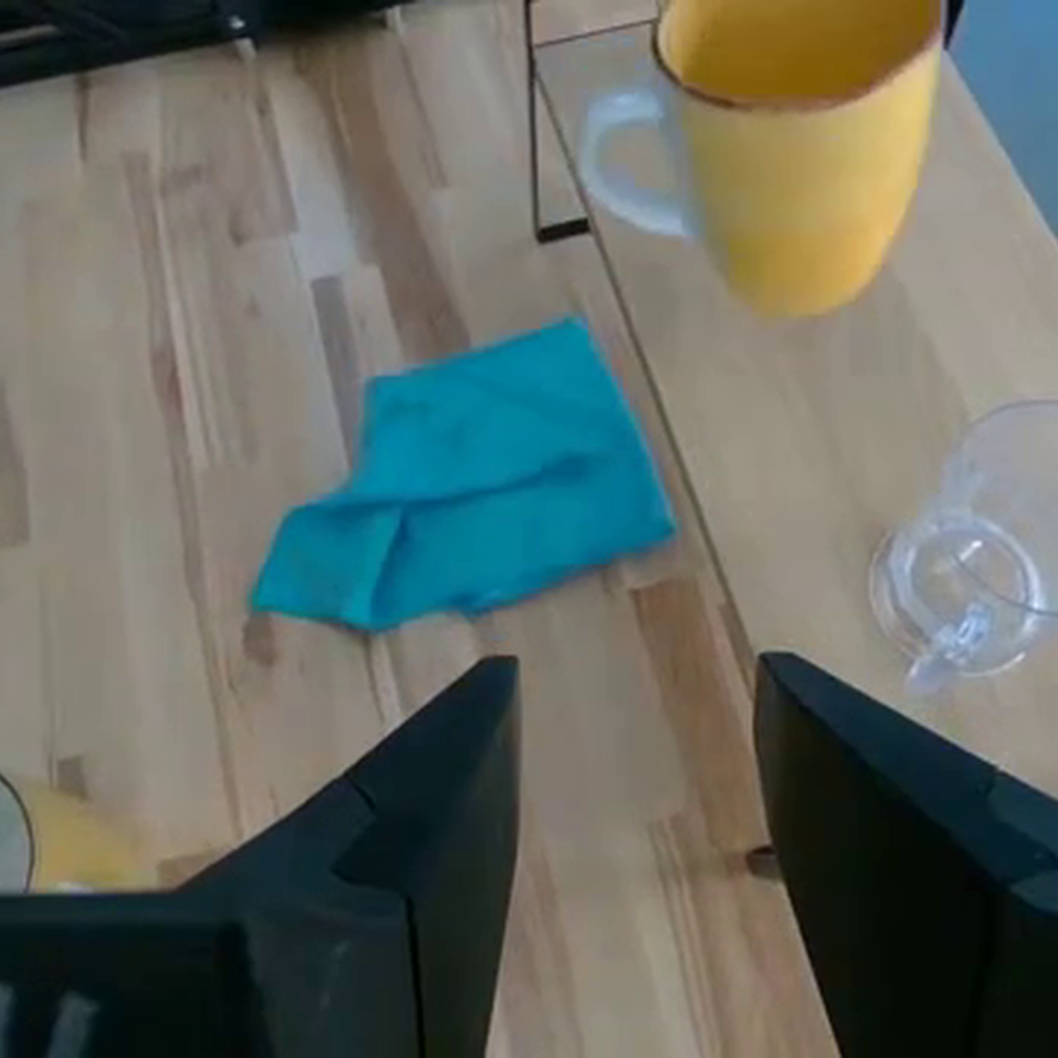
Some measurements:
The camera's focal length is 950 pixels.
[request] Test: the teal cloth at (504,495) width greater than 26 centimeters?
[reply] No
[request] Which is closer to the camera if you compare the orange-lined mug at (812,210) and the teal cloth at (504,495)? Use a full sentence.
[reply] Weighing the orange-lined mug at (812,210) against the teal cloth at (504,495) for camera distance, the nearer is the orange-lined mug.
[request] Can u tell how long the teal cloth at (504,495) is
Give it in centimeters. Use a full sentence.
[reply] The longest visible dimension of the teal cloth at (504,495) is 21.4 centimeters.
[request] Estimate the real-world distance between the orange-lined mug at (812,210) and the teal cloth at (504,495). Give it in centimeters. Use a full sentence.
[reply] In the real scene, the orange-lined mug at (812,210) and the teal cloth at (504,495) are separated by 25.7 centimeters, point to point.
